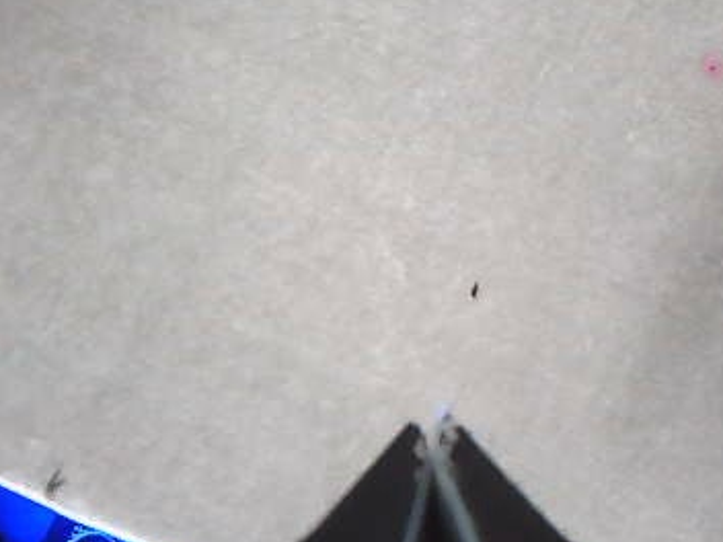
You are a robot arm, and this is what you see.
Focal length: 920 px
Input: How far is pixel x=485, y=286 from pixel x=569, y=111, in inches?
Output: 3.1 in
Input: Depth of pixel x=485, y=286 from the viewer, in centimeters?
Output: 34.8 cm
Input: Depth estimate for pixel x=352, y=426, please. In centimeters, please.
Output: 34.0 cm
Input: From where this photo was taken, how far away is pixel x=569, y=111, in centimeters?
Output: 35.9 cm
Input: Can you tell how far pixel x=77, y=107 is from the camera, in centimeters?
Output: 36.0 cm
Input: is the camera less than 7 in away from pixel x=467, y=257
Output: no
